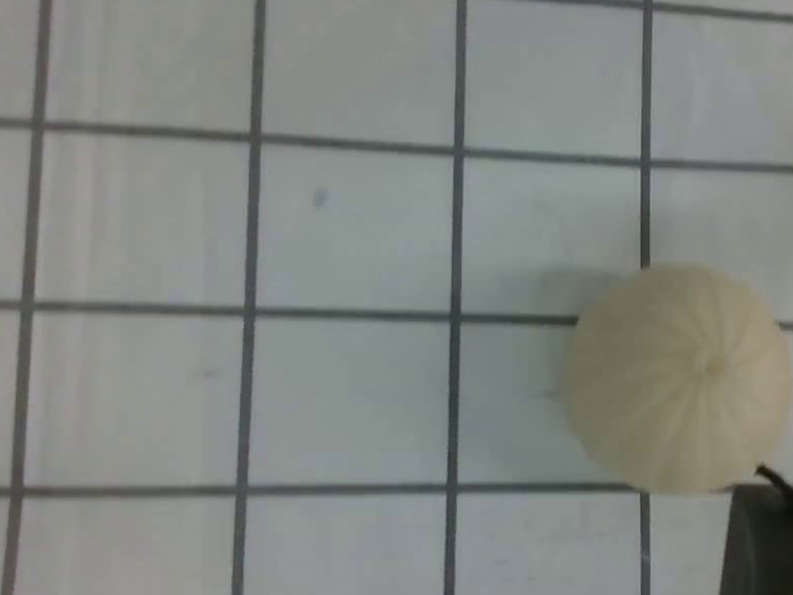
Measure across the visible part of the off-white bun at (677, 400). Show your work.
Real span ~ 5.2 cm
Opposite edges: (677, 267), (677, 491)
Apparent span = 491 - 267 = 224 px
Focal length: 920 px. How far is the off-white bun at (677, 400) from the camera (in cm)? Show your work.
Depth = focal length * real span / apparent span = 920 * 5.2 / 224 = 21.4 cm
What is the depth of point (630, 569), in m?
0.227
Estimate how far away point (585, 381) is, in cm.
21.3
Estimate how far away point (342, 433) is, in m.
0.219
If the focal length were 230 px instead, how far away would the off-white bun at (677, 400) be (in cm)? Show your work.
Depth = focal length * real span / apparent span = 230 * 5.2 / 224 = 5.3 cm
